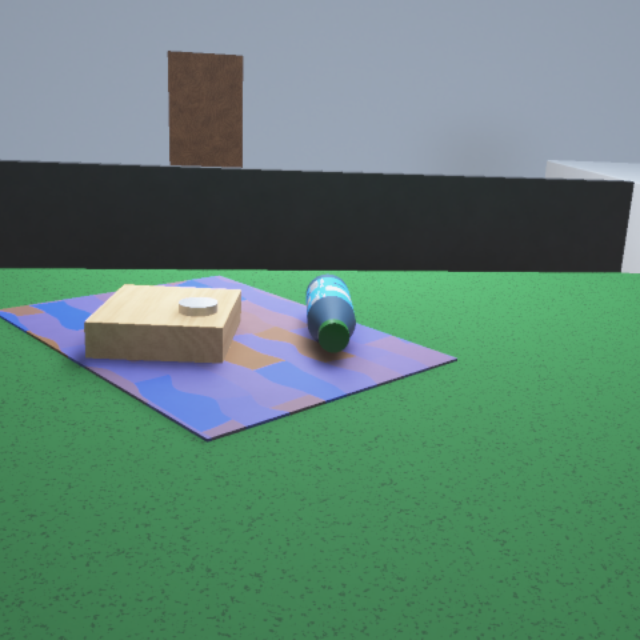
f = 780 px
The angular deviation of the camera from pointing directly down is 73 degrees.
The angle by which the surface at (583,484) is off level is 0 degrees.
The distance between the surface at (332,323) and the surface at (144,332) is 0.17 m.
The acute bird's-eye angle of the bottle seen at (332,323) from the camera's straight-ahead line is 2 degrees.
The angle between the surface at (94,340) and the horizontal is 90 degrees.
